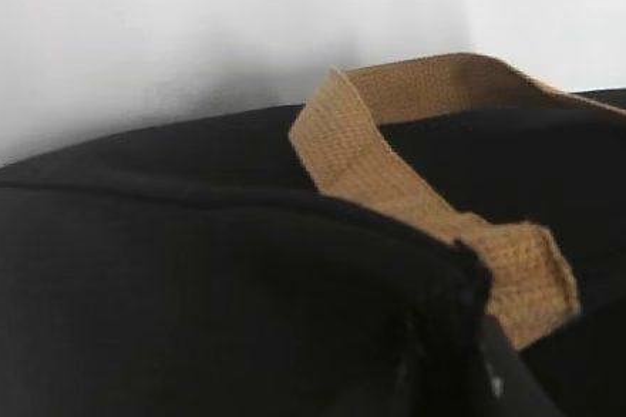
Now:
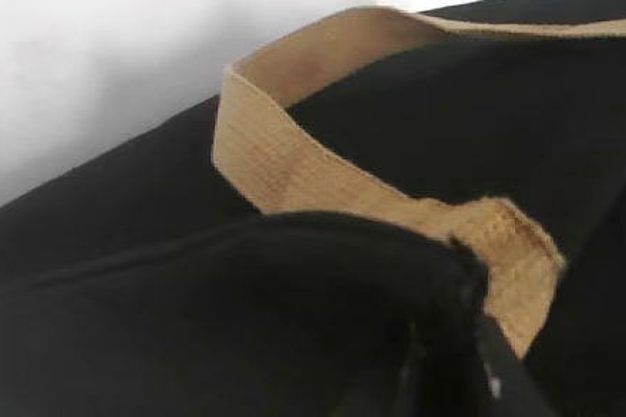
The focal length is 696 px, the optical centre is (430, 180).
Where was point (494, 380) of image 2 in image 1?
on the gripper
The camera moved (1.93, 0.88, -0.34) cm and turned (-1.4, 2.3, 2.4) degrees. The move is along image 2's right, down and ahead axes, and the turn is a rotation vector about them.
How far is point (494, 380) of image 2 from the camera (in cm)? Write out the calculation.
Match in image 1: it moves with the camera, so can't triangulate
Depth ~ 9.3 cm
